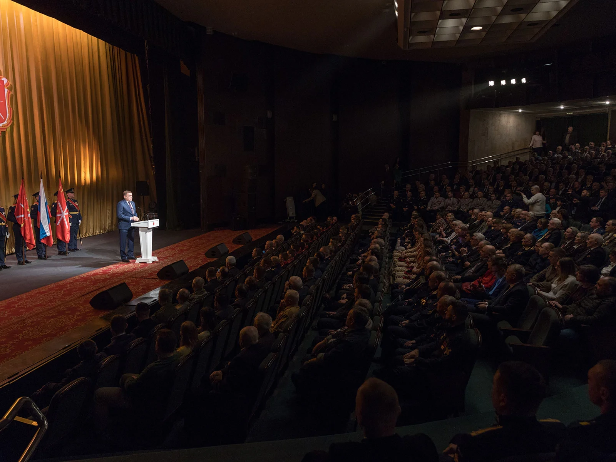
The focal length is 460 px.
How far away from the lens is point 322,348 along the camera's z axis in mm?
3329

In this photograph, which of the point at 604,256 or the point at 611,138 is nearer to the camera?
the point at 604,256

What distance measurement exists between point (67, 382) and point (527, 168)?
13.0m

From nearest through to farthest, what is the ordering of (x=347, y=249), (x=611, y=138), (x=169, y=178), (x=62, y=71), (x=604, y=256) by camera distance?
(x=604, y=256) → (x=347, y=249) → (x=62, y=71) → (x=169, y=178) → (x=611, y=138)

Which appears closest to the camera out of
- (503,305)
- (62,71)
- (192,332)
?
(192,332)

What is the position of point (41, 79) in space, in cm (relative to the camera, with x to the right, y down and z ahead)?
(-526, -299, 892)

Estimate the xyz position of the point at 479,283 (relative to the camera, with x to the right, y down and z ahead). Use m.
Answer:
(1.83, 0.56, 4.96)

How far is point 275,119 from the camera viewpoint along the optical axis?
13.2 metres

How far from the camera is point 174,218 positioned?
1145 centimetres

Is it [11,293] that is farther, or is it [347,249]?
[347,249]

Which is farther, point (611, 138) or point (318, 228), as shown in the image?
point (611, 138)

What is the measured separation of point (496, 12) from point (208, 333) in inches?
329

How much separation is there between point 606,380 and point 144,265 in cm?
679

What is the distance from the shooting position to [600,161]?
39.2 ft

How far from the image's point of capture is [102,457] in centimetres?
224

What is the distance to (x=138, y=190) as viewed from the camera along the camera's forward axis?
11110mm

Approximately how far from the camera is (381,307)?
13.2 ft

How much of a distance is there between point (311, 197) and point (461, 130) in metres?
5.95

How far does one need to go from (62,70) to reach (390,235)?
800 centimetres

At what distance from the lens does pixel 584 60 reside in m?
13.2

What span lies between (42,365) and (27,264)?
15.5 feet

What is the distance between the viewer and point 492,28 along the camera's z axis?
977 centimetres

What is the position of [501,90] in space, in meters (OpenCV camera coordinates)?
(6.22, -4.51, 14.96)
